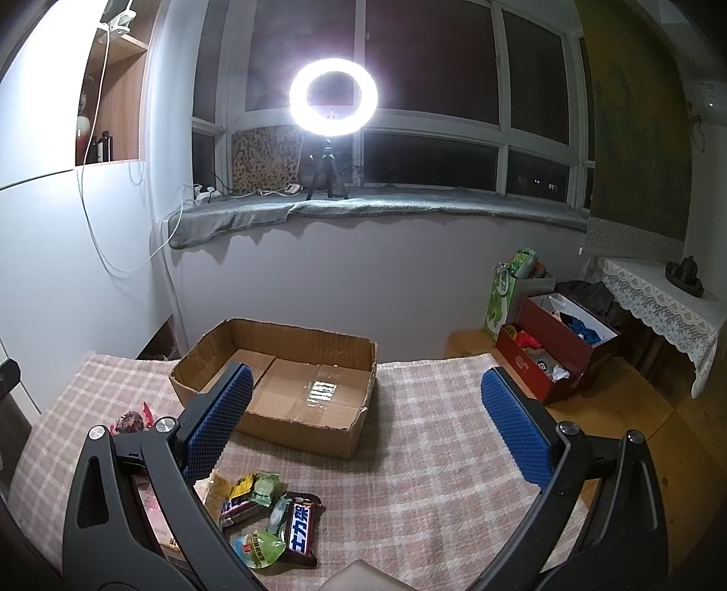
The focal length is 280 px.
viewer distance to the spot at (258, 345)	17 in
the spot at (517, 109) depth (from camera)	52 in
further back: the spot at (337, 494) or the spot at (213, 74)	the spot at (213, 74)
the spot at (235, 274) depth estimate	31 in
